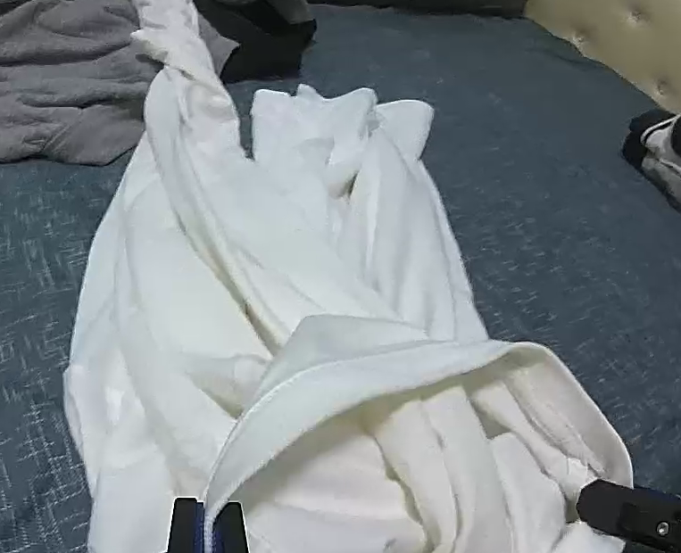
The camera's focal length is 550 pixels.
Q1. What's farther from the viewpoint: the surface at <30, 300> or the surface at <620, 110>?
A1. the surface at <620, 110>

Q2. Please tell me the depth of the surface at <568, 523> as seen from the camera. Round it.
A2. 20 centimeters

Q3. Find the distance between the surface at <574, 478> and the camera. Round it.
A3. 20 centimeters

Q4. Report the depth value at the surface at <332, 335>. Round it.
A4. 19 centimeters

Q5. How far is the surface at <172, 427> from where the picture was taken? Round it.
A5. 17 centimeters

